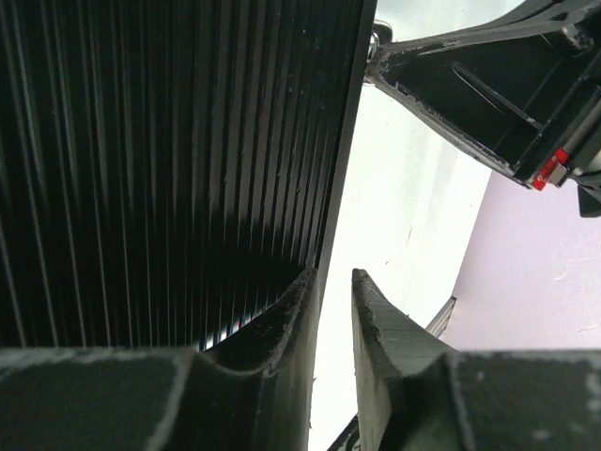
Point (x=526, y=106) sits 17 centimetres from the camera.
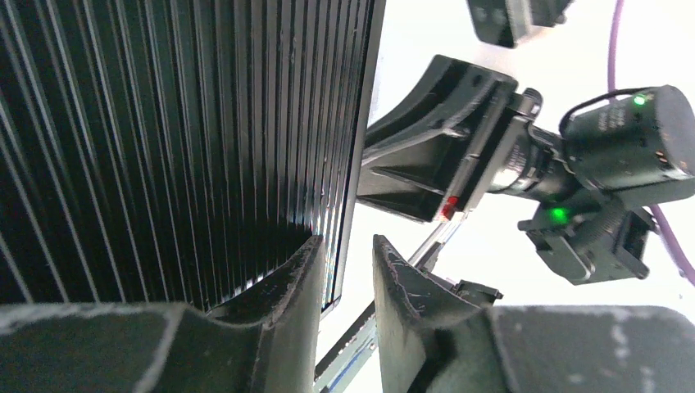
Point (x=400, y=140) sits 21 centimetres from the camera.
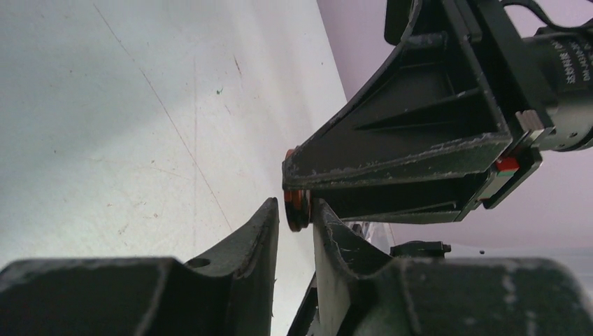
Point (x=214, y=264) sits 7 centimetres from the camera.
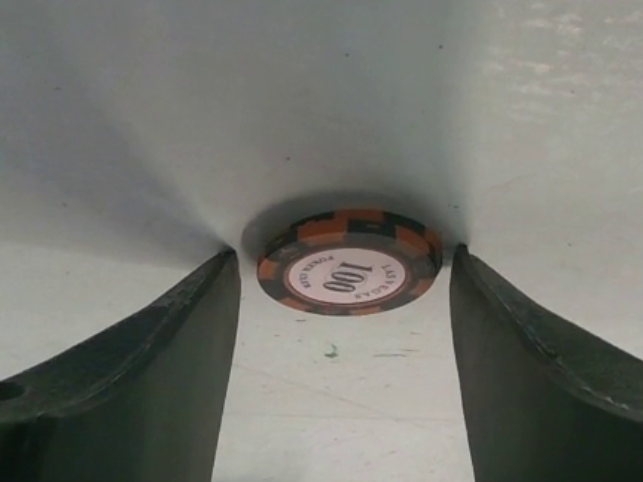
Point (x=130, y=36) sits 9 centimetres from the camera.
